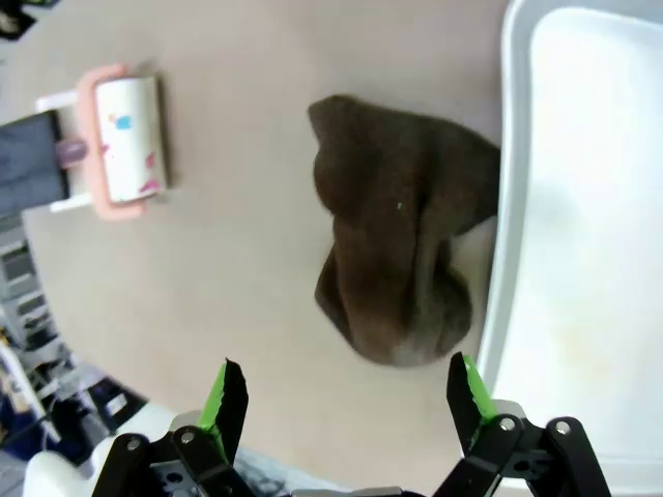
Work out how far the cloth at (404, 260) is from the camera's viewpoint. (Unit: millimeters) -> 216
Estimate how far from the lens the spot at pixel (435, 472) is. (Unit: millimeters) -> 311
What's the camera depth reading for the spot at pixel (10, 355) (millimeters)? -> 1450
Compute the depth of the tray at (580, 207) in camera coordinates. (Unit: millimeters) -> 189
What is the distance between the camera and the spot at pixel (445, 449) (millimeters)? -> 296
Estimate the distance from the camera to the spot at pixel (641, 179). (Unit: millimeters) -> 166
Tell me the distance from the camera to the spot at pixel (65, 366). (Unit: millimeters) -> 1799
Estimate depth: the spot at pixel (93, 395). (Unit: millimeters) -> 1795
